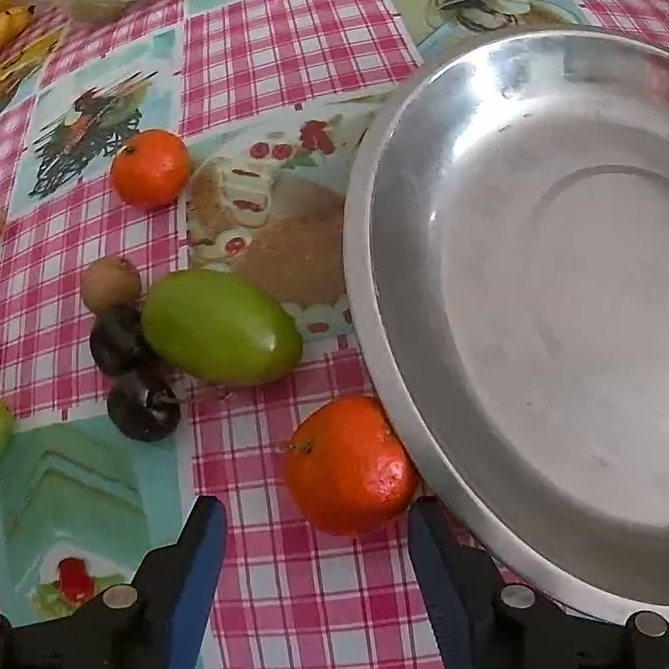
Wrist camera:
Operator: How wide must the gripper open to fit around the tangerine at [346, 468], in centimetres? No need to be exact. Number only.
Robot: 3
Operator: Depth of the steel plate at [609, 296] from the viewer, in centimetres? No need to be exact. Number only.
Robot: 15
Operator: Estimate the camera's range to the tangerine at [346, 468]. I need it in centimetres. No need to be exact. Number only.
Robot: 12
